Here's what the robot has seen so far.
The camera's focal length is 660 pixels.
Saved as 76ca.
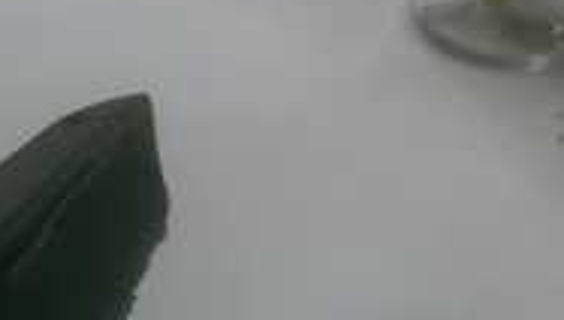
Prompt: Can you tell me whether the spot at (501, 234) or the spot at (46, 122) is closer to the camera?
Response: spot at (501, 234)

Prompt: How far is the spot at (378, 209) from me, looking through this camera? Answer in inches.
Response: 8.3

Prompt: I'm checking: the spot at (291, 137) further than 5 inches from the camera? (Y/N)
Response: Y

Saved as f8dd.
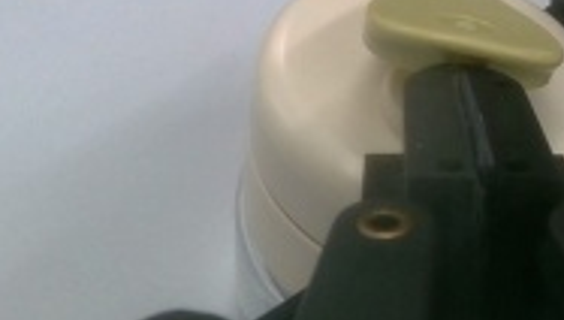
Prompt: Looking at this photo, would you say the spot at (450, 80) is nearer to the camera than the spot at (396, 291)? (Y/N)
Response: N

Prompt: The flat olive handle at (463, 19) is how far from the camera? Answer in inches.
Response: 4.0

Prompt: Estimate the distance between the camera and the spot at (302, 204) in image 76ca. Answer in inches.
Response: 8.4

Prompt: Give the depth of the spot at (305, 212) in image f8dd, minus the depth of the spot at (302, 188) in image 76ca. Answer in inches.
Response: -3.8

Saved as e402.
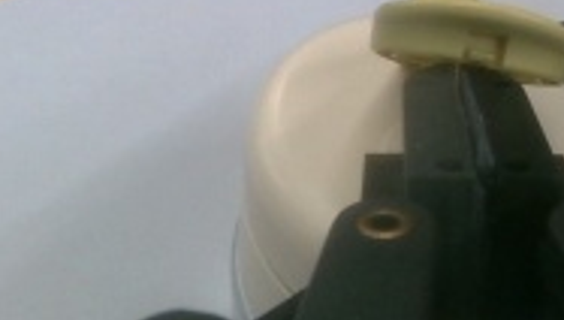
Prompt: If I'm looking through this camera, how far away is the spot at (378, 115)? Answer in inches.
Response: 4.9

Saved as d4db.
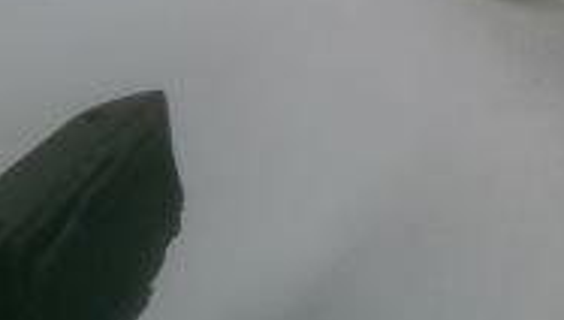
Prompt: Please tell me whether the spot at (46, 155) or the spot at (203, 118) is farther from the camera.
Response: spot at (203, 118)

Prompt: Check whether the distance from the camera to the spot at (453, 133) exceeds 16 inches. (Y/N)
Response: N

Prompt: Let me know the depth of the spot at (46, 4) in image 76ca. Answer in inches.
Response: 12.0

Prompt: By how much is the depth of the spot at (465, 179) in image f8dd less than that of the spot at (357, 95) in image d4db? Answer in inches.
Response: 4.8

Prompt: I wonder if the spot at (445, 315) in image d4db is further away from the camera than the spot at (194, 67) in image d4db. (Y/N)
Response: N

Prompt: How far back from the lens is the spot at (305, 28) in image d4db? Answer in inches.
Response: 8.4

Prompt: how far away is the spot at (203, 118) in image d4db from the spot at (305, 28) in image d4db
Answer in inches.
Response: 2.0

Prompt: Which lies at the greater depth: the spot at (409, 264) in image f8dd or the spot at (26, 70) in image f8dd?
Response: spot at (26, 70) in image f8dd

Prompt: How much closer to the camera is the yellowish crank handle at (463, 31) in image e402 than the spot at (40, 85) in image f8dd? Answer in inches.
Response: 7.2

